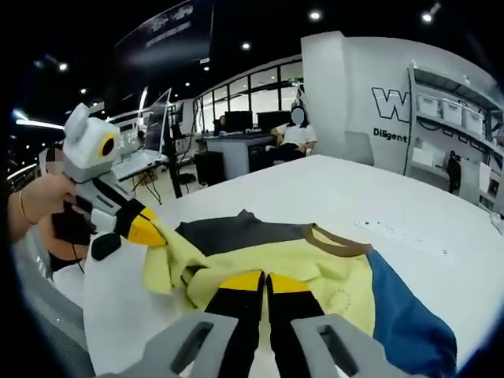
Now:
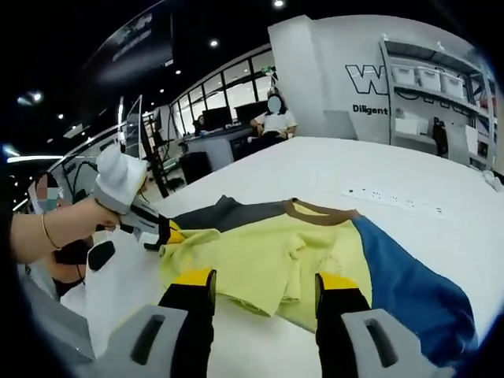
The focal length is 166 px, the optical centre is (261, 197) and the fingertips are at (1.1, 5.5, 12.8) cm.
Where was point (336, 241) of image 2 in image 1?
[350, 274]
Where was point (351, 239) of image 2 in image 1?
[363, 274]
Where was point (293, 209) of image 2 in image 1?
[311, 234]
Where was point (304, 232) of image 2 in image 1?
[320, 261]
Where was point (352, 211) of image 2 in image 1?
[367, 245]
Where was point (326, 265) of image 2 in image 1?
[337, 298]
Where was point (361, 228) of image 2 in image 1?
[373, 263]
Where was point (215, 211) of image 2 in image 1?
[235, 224]
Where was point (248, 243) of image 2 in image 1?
[266, 264]
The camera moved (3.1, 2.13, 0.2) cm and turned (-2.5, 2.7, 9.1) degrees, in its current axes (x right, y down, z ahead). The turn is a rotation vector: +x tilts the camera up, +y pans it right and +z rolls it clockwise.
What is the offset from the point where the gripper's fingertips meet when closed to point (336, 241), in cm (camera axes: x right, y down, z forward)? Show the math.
In image 1: (350, 274)
Lens distortion: too large to triangulate
Depth ≈ 20.5 cm
Right of the camera ≈ 10.3 cm
Down from the camera ≈ 6.0 cm
From the fingertips = (right, down, depth) − fingertips = (10.3, 6.0, 20.5) − (1.1, 5.5, 12.8) = (9.2, 0.5, 7.7) cm
Would the fingertips close on that exact spot? no
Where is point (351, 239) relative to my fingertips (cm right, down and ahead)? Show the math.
In image 1: (363, 274)
Lens distortion: too large to triangulate
Depth ≈ 20.3 cm
Right of the camera ≈ 12.6 cm
Down from the camera ≈ 5.9 cm
From the fingertips = (right, down, depth) − fingertips = (12.6, 5.9, 20.3) − (1.1, 5.5, 12.8) = (11.5, 0.4, 7.5) cm
Would the fingertips close on that exact spot? no
